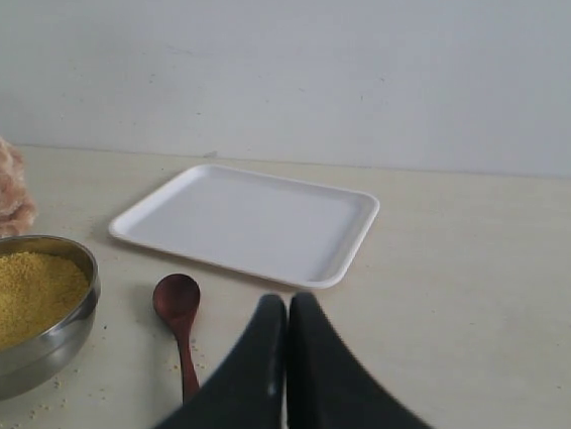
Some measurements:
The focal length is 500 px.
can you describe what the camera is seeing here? a pale tabletop against a plain light wall, with an empty white tray, a dark reddish-brown spoon and a metal bowl holding something yellow and grainy. a crumpled pinkish thing is partly in view at the left edge, and the dark gripper fingers poke in from the bottom.
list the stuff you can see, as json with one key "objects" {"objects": ["white tray", "dark reddish-brown spoon", "metal bowl with yellow grainy contents", "crumpled pinkish item", "light tabletop", "dark gripper fingers"]}
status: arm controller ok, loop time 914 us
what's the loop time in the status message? 914 us
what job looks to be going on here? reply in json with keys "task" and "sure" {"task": "possibly using the spoon to move the yellow grainy stuff from the bowl to the tray", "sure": false}
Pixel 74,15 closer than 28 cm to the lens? no
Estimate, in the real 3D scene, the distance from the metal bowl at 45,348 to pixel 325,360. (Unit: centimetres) 29.4
